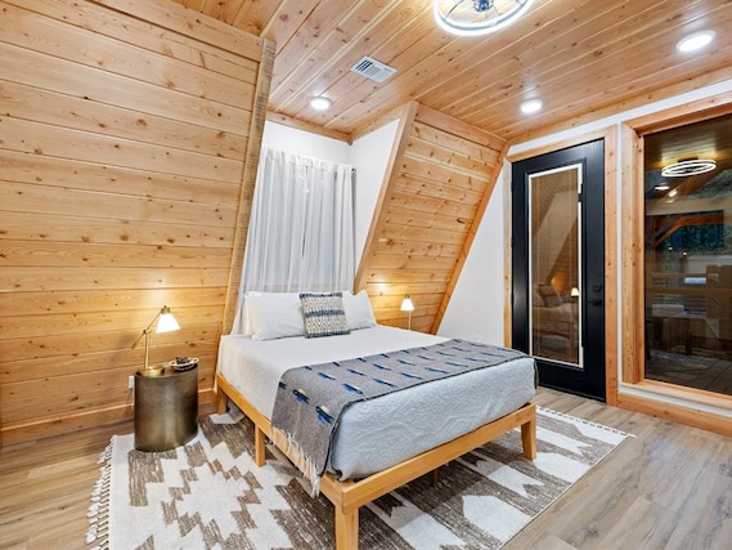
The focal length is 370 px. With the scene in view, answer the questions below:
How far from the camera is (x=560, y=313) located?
3.68 m

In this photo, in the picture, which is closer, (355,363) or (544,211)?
(355,363)

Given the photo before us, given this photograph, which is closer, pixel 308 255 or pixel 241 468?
pixel 241 468

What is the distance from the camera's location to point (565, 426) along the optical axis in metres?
2.85

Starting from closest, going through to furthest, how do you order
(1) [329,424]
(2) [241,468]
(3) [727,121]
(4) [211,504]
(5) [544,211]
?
(1) [329,424], (4) [211,504], (2) [241,468], (3) [727,121], (5) [544,211]

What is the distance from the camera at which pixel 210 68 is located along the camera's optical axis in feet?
7.01

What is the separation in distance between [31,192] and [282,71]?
1.67 meters

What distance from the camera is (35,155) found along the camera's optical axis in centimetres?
201

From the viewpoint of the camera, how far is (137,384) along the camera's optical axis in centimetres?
247

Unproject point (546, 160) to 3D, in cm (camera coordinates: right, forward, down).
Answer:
(180, 370, -114)

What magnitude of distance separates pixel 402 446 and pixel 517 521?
0.71 meters

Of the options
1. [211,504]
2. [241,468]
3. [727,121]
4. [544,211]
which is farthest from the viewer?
[544,211]

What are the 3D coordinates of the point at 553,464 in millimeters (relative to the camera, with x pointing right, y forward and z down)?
(1170, 2312, 1177)

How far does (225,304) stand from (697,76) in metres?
4.00

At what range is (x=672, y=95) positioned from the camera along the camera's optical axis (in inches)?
115

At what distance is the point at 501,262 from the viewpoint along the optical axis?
4116mm

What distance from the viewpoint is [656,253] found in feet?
10.3

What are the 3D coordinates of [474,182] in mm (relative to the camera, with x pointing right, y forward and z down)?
(1152, 3962, -987)

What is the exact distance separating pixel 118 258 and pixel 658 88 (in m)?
4.20

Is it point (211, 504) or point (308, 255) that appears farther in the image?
point (308, 255)

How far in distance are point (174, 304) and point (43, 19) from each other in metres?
1.80

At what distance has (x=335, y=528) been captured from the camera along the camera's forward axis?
67.5 inches

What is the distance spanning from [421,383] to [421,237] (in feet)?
7.63
